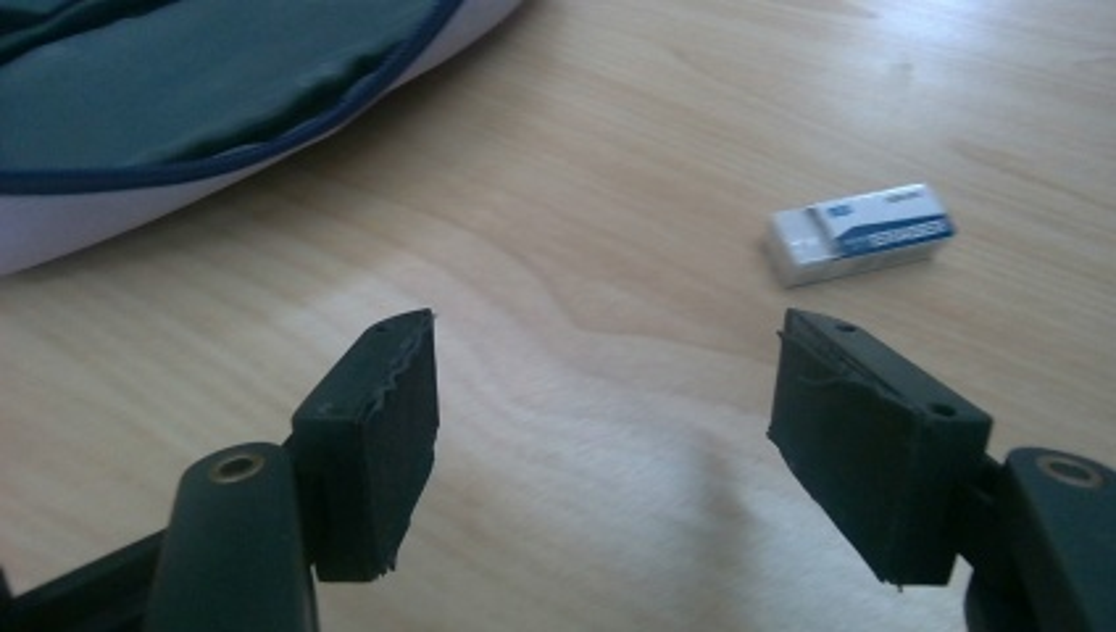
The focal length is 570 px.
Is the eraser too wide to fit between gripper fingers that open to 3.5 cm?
Nope

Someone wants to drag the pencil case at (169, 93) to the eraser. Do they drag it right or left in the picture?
Right

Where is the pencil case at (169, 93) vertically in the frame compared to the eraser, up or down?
Up

